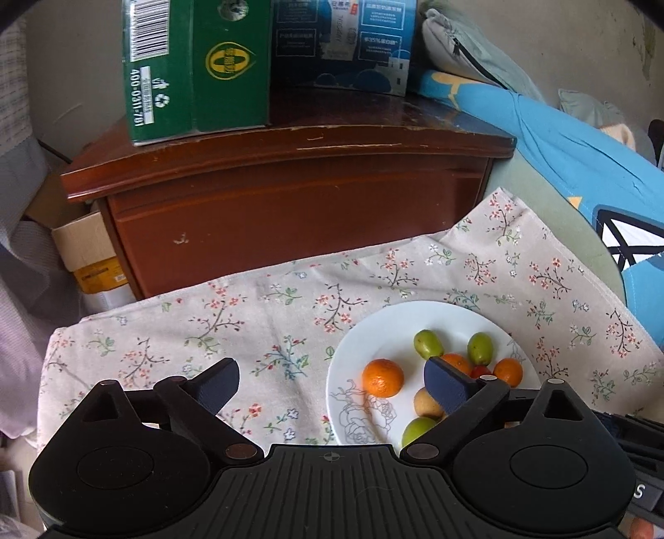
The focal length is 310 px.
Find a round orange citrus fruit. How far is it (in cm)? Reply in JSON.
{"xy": [381, 375], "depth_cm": 23.4}
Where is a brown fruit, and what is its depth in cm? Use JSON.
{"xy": [425, 406], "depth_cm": 21.9}
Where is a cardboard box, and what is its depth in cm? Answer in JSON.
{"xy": [197, 60], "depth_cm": 16.4}
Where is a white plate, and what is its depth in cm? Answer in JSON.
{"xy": [360, 418], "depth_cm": 22.5}
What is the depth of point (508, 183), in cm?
35.6
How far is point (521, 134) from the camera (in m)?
0.310
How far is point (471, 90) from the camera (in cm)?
36.4
